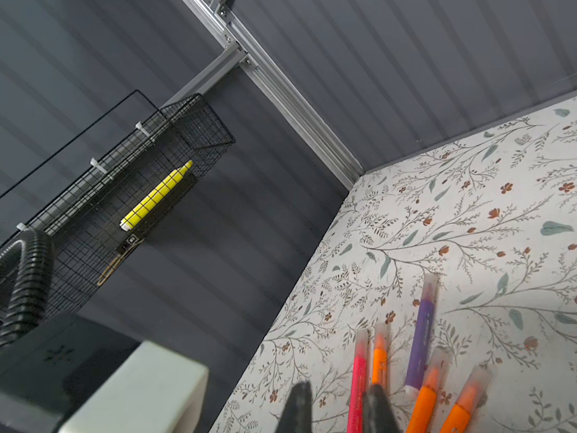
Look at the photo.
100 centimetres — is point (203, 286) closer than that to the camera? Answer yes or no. yes
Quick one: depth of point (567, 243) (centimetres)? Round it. roughly 29 centimetres
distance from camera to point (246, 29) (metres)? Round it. roughly 0.73 metres
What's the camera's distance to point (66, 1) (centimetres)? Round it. roughly 63 centimetres
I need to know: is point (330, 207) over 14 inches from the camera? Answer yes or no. yes
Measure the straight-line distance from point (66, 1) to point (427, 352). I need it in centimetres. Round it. roughly 74 centimetres
